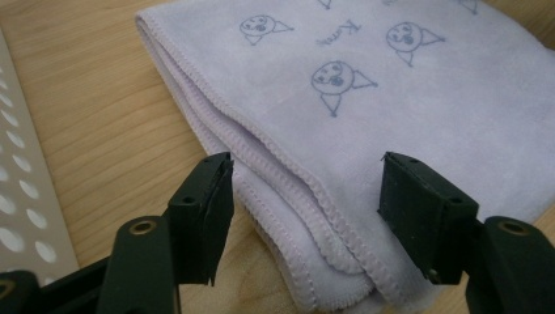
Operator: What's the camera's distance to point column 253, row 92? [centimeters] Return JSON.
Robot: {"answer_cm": 12.9}
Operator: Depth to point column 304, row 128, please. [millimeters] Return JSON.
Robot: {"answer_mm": 121}
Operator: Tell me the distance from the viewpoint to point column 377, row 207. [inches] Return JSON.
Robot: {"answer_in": 3.6}
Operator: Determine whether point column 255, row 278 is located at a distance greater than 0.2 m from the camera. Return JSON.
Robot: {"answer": false}
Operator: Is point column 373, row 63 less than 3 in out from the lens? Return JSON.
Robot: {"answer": false}
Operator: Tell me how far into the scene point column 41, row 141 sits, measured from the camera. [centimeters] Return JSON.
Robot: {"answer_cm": 15.4}
